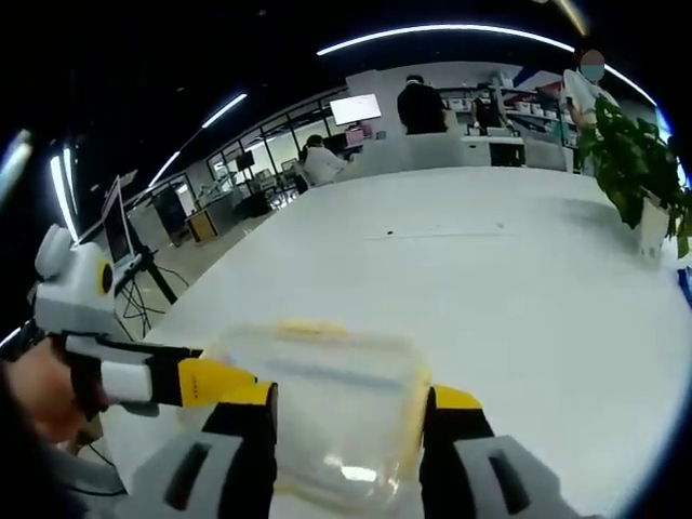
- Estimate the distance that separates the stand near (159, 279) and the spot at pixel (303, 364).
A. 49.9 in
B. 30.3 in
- B
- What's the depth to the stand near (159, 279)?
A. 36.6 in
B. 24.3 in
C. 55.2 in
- B
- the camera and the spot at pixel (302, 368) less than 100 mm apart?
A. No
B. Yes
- A
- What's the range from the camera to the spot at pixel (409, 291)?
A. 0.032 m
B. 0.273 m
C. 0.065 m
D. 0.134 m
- B
